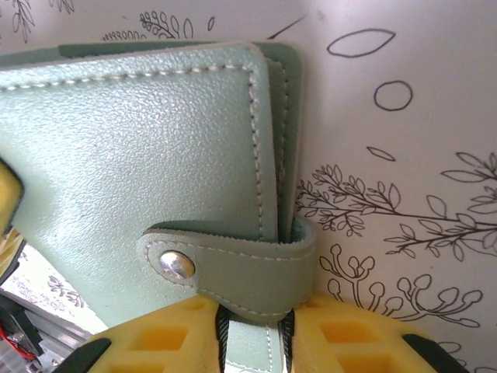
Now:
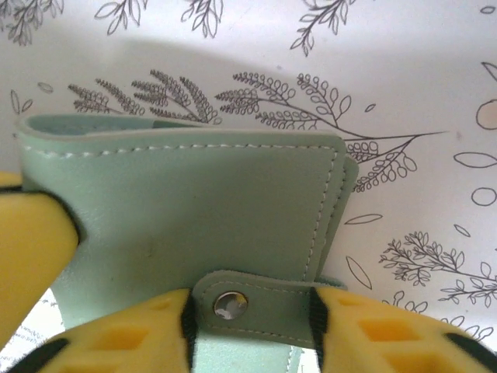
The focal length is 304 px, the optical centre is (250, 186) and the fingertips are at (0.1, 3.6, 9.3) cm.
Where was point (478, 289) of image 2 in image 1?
[437, 235]
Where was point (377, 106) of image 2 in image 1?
[217, 17]
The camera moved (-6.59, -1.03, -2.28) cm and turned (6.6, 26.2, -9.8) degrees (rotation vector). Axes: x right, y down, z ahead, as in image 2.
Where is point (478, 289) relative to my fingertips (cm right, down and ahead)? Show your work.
Match in image 1: (437, 235)
Lens distortion: small
Corrected for the turn = (437, 235) rotated by (-6.6, -26.2, 9.8) degrees = (270, 279)
Disparity in x = 270 - 478 = -208 px
Pixels from centre = 270 - 250 = 20 px
Depth = (focal length * move right - pixels from centre * move ahead) / disparity = (304 * (-6.59) - 20 * (-2.28)) / (-208) = (-2003.36 - (-45.6)) / (-208) = -1957.76 / (-208) = 9.4 cm
Right of the camera = (x - centre x) * depth / focal length = (478 - 250) * 9.4 / 304 = 7.1 cm
Down from the camera = (y - centre y) * depth / focal length = (289 - 186) * 9.4 / 304 = 3.2 cm
From the fingertips = (right, down, depth) - fingertips = (7.1, 3.2, 9.4) - (0.1, 3.6, 9.3) = (7.0, -0.4, 0.1) cm
Between the fingers? no
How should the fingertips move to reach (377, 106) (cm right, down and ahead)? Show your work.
Match in image 1: (217, 17)
Lens distortion: small
Corrected for the turn = (217, 17) rotated by (-6.6, -26.2, 9.8) degrees = (97, 24)
Disparity in x = 97 - 377 = -280 px
Pixels from centre = 97 - 250 = -153 px
Depth = (focal length * move right - pixels from centre * move ahead) / disparity = (304 * (-6.59) - (-153) * (-2.28)) / (-280) = (-2003.36 - 348.84) / (-280) = -2352.2 / (-280) = 8.4 cm
Right of the camera = (x - centre x) * depth / focal length = (377 - 250) * 8.4 / 304 = 3.5 cm
Down from the camera = (y - centre y) * depth / focal length = (106 - 186) * 8.4 / 304 = -2.2 cm
From the fingertips = (right, down, depth) - fingertips = (3.5, -2.2, 8.4) - (0.1, 3.6, 9.3) = (3.4, -5.8, -0.9) cm
Between the fingers? no
